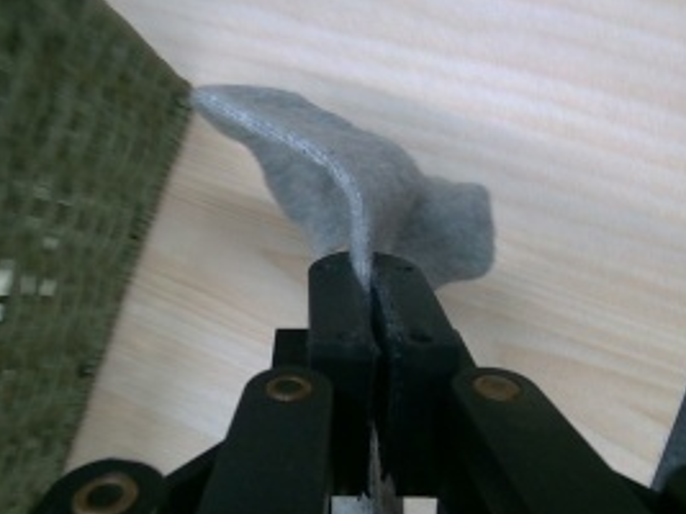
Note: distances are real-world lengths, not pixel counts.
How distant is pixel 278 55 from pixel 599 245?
0.13 meters

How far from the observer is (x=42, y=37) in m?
0.12

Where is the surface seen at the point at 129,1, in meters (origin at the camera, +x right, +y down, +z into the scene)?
(-0.081, -0.098, 0.209)

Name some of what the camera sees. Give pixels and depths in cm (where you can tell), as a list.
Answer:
- grey sock (371, 194)
- basket wall (21, 176): 13.2 cm

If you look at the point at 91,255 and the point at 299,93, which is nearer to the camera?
the point at 91,255

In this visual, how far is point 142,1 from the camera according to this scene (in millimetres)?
208

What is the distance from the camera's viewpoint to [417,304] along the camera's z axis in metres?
0.09

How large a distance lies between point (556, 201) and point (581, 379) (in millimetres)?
58

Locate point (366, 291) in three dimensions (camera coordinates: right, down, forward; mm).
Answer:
(4, 7, 106)

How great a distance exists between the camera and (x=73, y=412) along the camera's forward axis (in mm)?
195

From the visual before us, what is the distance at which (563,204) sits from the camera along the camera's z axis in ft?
0.62

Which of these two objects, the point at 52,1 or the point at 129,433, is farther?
the point at 129,433

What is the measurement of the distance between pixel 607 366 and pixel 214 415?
0.441 ft

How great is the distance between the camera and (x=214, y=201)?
20.2cm

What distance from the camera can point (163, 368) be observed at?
202 mm

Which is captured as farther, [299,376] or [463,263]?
[463,263]

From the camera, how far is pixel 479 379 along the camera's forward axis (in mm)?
75

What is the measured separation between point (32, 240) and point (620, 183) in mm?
178
